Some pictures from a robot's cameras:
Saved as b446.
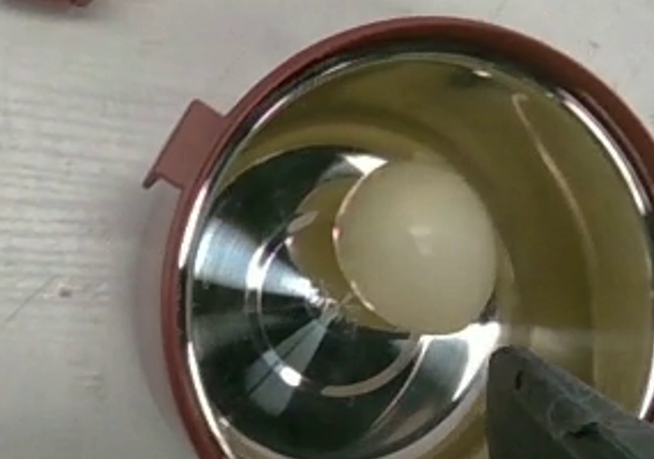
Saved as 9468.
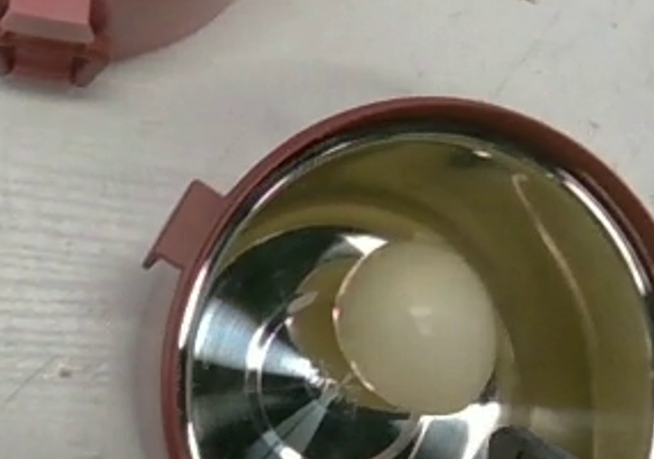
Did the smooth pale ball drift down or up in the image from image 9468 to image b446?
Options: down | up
up
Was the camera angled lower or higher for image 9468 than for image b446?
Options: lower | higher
higher
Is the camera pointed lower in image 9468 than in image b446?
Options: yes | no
no
